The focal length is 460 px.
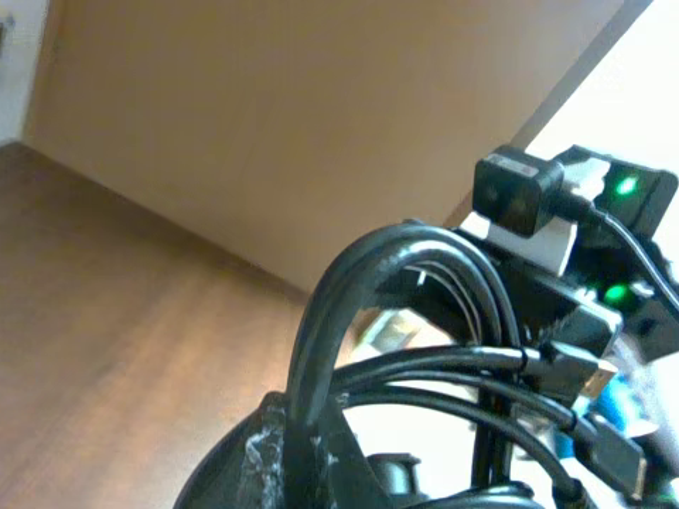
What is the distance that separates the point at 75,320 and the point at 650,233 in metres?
0.657

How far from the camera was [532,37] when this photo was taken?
0.778 metres

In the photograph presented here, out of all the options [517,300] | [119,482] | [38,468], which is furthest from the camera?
[119,482]

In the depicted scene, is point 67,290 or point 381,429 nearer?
point 67,290

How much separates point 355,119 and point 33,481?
71.5 centimetres

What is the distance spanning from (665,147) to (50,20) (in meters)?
1.137

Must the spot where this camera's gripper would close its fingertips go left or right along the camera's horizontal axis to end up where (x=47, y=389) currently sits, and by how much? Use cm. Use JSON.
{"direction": "left", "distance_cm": 33.7}

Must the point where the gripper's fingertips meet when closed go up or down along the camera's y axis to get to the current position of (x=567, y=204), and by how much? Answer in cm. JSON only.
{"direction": "up", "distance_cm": 6.3}

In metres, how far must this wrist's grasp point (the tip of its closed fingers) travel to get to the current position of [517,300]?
0.206

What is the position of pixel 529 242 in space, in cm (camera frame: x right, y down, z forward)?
(11.7, -0.7, 29.1)

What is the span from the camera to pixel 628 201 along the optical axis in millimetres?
307

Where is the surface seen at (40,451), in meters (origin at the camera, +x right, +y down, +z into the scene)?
(-0.315, 0.208, 0.458)

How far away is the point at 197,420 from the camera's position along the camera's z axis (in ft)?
1.959

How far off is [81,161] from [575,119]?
0.958m

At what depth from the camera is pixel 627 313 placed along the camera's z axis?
1.069 ft

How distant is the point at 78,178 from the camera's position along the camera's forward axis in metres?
0.892

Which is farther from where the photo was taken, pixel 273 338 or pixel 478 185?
pixel 273 338

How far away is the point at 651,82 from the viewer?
0.826 metres

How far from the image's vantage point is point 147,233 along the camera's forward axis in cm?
87.4

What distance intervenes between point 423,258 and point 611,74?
896mm

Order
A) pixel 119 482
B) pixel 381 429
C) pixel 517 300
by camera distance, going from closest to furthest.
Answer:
pixel 517 300 → pixel 119 482 → pixel 381 429

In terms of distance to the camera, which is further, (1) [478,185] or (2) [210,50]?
(2) [210,50]

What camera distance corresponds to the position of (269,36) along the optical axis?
79.0cm

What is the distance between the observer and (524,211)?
26.0cm

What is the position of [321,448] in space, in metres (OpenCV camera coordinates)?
(-0.003, 0.030, 0.070)

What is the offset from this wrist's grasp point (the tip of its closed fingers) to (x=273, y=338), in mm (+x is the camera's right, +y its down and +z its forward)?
(-112, 118, 732)

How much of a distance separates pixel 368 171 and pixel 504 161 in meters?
0.641
